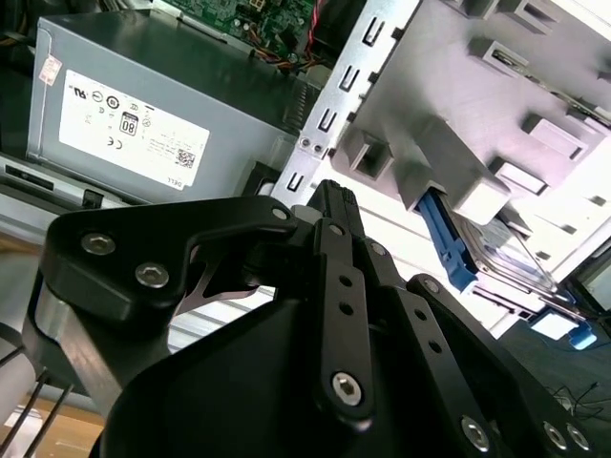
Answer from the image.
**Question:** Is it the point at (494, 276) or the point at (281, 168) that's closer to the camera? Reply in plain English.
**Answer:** Should be the point at (281, 168).

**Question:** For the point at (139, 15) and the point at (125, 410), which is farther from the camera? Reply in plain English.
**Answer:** The point at (139, 15) lies farther out.

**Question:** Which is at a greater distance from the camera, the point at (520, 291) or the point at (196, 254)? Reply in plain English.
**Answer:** The point at (520, 291), by depth.

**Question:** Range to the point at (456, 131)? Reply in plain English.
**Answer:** About 35.3 cm.

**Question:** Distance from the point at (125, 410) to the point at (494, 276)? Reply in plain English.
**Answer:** Around 25.5 cm, point to point.

